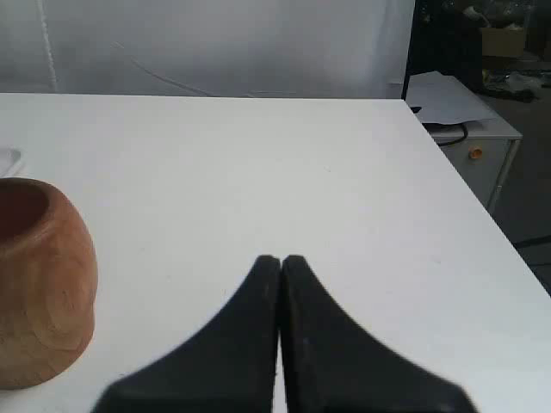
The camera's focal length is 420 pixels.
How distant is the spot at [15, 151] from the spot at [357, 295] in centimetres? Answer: Around 43.4 cm, point to point.
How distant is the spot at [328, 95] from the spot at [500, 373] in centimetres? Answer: Around 59.7 cm, point to point.
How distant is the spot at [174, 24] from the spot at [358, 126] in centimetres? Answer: Around 37.2 cm, point to point.
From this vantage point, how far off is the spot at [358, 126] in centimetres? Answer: Roughly 61.5 cm.
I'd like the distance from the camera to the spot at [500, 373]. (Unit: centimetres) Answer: About 29.3 cm from the camera.
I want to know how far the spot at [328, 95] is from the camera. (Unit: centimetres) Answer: I'd say 80.5 cm.
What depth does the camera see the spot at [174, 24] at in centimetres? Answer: I'd estimate 73.6 cm.
